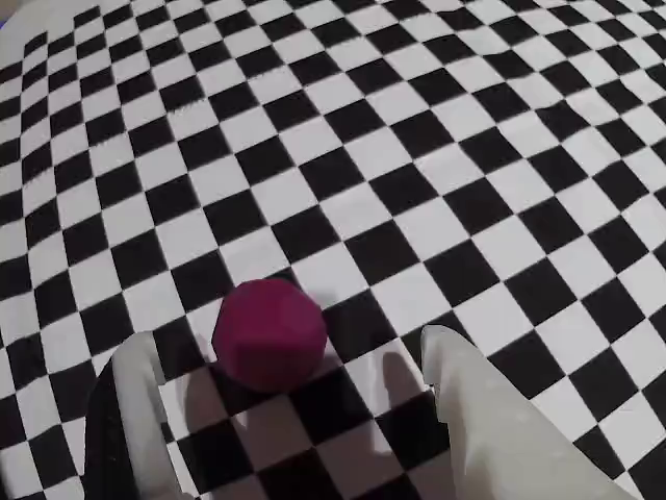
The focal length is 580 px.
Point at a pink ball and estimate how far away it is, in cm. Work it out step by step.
Pixel: (269, 338)
Endpoints: (255, 390), (286, 281)
Size in pixels = √((286 − 255)² + (390 − 281)²) = 113 px
Real size ≈ 3.3 cm
Distance from the camera = focal length × real size ÷ size in pixels = 580 × 3.3 ÷ 113 = 16.9 cm
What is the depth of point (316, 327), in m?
0.160
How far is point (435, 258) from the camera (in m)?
0.198
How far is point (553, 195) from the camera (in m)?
0.211
